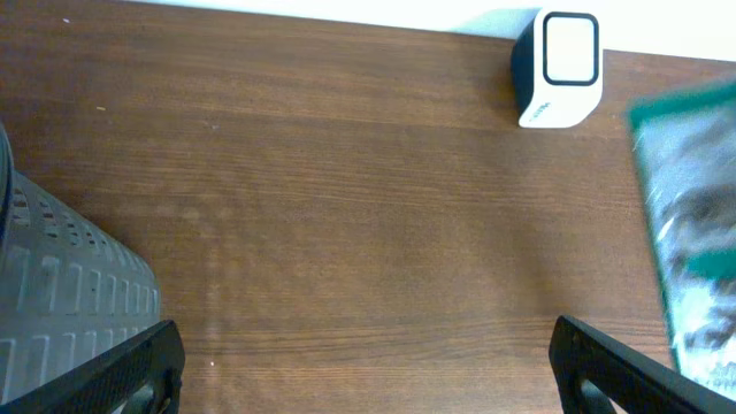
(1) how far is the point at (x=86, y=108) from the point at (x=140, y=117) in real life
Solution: That's roughly 0.060 meters.
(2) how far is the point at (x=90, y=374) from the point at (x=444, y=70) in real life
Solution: That's roughly 0.505 meters.
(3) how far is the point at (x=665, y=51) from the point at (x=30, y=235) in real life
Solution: That's roughly 0.753 meters.
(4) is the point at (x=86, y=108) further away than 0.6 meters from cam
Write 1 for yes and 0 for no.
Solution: 0
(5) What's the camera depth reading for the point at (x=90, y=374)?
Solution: Close to 0.066 meters.
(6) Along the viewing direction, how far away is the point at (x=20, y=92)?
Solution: I'd estimate 0.415 meters.
